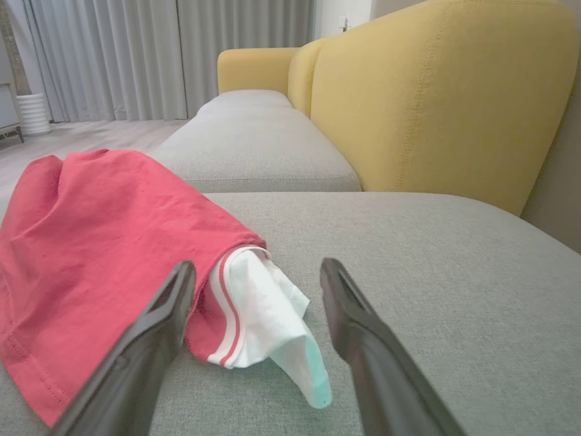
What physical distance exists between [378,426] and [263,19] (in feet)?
12.979

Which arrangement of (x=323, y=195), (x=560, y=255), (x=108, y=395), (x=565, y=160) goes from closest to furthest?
(x=108, y=395) < (x=560, y=255) < (x=323, y=195) < (x=565, y=160)

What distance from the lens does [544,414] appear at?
192mm

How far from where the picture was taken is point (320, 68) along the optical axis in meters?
1.443

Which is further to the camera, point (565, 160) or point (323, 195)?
point (565, 160)

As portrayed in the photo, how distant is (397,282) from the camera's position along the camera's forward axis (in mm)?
291

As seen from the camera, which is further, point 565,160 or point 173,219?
point 565,160

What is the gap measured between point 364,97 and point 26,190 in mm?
762

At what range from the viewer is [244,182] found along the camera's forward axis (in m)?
0.698

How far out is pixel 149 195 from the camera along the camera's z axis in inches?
11.12

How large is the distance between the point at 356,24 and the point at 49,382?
227.9 cm

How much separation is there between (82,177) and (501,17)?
26.67 inches

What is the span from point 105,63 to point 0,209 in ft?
12.195

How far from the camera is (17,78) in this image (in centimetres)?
274.6

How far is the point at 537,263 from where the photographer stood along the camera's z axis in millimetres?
348

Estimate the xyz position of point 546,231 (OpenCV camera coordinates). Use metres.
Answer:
(0.521, 0.028, 0.680)

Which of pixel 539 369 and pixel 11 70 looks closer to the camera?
pixel 539 369

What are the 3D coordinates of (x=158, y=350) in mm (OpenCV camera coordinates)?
(-33, 33, 71)

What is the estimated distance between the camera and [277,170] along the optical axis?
0.716 m

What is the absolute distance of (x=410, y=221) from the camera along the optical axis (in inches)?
16.25

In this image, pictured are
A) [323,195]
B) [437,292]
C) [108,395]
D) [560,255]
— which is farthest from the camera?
[323,195]

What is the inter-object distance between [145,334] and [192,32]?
3.953 meters

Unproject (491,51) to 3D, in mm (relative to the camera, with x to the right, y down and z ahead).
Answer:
(335, -278, 573)
